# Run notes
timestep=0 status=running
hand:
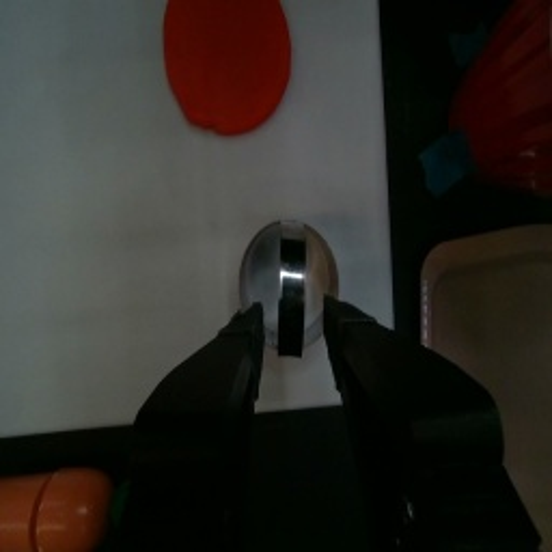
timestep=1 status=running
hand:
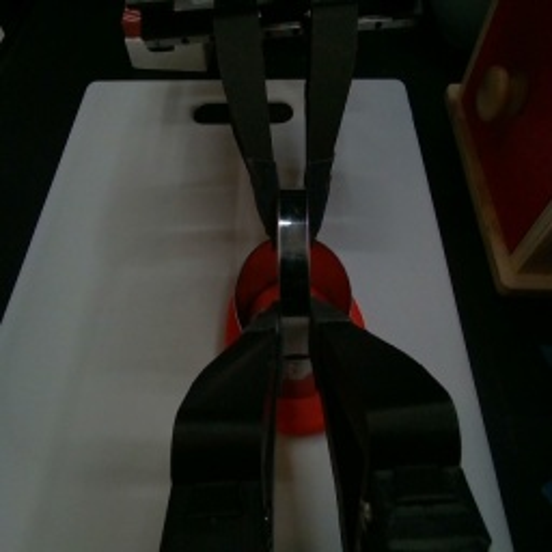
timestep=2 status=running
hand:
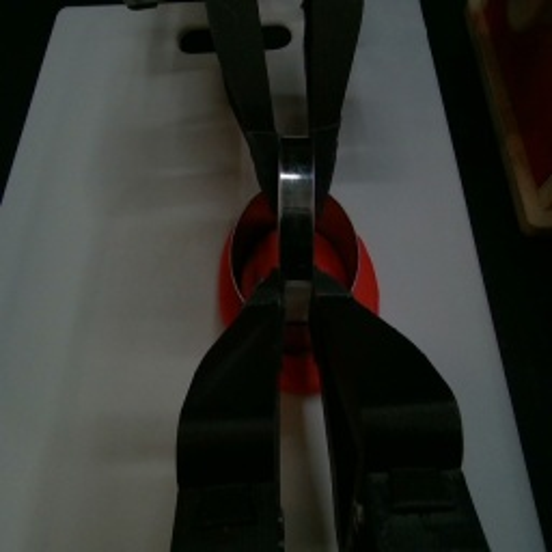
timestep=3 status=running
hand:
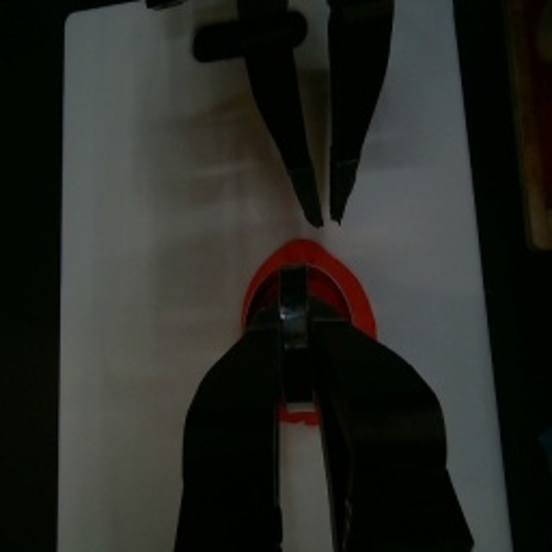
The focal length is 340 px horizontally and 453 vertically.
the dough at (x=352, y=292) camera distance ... 198 millimeters.
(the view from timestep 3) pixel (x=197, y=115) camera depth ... 233 millimeters.
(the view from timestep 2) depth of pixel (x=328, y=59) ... 160 millimeters.
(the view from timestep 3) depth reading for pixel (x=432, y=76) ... 218 millimeters.
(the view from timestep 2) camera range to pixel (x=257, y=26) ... 153 millimeters.
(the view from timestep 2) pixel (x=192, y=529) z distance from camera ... 65 millimeters.
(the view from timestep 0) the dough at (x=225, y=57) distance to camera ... 211 millimeters.
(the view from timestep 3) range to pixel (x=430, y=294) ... 204 millimeters.
